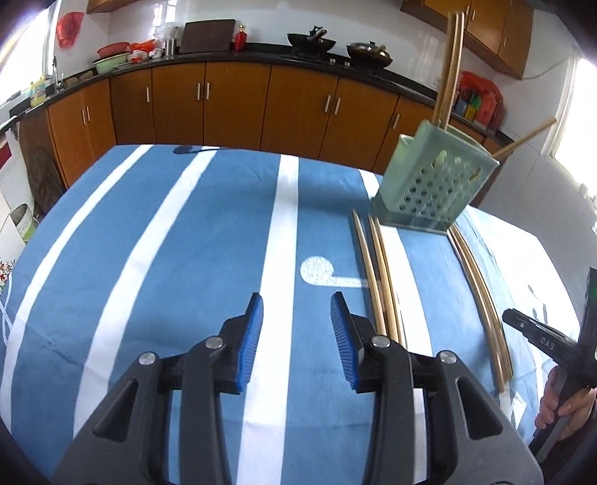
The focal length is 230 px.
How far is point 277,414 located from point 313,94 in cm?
135.4

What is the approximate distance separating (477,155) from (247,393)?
31.8cm

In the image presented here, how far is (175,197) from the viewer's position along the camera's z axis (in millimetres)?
240

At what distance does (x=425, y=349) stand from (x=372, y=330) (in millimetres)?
135

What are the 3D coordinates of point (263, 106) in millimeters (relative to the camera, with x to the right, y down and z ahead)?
(-195, -783, 1140)

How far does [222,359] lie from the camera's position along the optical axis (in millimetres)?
69

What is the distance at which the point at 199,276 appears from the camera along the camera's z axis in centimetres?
18.1

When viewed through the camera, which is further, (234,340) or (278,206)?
(278,206)

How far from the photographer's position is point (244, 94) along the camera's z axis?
3.525 feet

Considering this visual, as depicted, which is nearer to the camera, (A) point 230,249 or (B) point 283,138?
(A) point 230,249

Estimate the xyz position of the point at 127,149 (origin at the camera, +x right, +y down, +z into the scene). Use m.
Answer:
(-0.308, -0.170, 0.304)

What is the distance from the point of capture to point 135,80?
0.884m

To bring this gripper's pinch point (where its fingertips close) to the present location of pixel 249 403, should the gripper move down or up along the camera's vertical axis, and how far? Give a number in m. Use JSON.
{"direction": "down", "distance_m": 0.071}

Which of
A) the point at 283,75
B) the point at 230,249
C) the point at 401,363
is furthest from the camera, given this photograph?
the point at 283,75

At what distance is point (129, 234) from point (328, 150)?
1.349 m

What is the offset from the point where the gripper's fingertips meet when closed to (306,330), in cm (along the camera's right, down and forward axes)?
(0.7, 3.2, 3.8)

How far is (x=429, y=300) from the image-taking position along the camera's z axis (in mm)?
210

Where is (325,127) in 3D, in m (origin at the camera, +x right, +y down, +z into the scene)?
(0.163, -0.690, 1.241)

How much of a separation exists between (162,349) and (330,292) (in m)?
0.145

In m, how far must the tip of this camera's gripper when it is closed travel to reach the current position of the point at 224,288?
0.077

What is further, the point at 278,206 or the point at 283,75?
the point at 283,75

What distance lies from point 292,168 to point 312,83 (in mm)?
1046

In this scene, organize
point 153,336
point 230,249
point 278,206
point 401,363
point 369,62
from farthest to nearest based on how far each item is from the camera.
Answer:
point 369,62
point 278,206
point 230,249
point 153,336
point 401,363

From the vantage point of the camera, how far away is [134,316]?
0.141 m

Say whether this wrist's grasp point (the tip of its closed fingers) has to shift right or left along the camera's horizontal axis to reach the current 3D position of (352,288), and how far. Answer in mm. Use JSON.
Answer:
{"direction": "right", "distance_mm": 50}

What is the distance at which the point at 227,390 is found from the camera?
0.062 metres

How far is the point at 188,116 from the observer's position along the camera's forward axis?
3.759 ft
